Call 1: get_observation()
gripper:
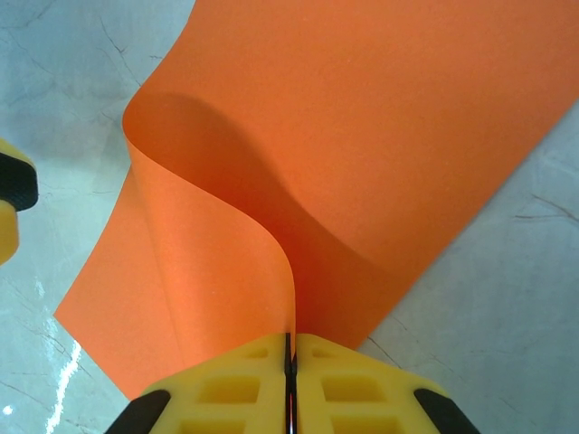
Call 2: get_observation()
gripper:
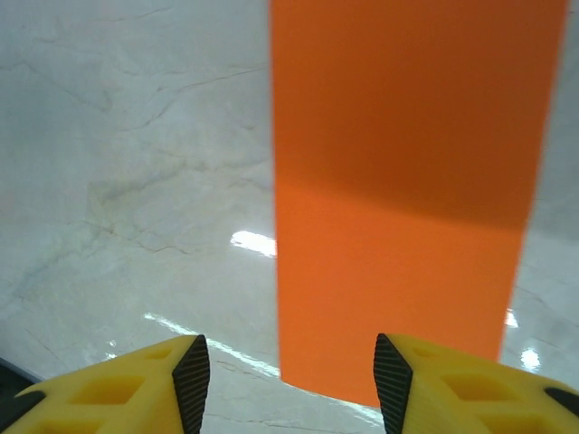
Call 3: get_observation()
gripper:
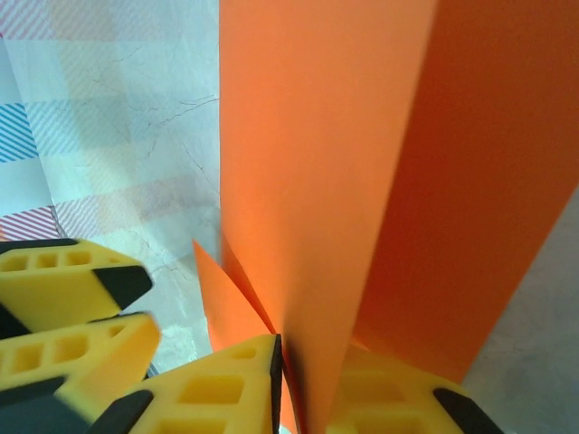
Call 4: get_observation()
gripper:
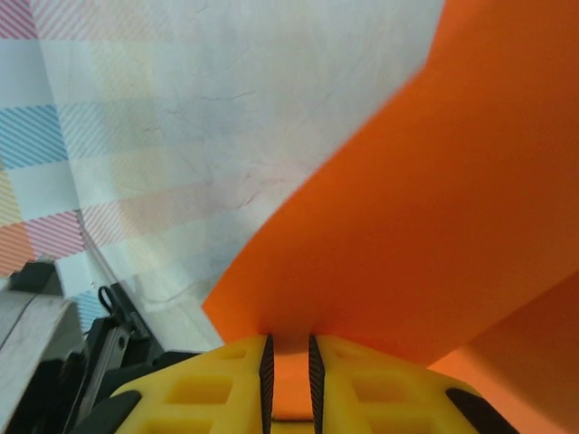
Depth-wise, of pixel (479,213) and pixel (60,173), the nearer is pixel (479,213).
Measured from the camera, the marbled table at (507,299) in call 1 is 76 mm away.
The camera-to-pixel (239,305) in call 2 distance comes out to 185 mm.
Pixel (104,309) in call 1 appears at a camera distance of 140 mm.
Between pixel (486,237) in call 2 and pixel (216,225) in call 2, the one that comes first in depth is pixel (486,237) in call 2.
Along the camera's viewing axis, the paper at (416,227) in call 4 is 70 mm out.
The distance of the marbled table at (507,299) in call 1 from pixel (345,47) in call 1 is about 67 mm.
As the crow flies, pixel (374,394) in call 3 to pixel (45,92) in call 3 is 413 mm.
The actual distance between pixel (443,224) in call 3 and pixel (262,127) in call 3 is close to 55 mm.
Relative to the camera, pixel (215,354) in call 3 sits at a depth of 77 mm.
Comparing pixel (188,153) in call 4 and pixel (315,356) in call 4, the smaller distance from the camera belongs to pixel (315,356) in call 4.
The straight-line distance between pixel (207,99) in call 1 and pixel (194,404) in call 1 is 79 mm.
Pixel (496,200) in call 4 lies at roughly 63 mm from the camera.
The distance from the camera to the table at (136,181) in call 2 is 187 mm.
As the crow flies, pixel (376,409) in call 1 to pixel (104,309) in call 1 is 120 mm.
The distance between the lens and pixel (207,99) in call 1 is 103 mm.
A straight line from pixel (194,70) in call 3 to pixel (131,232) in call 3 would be 161 mm long.
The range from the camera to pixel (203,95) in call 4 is 160 mm.
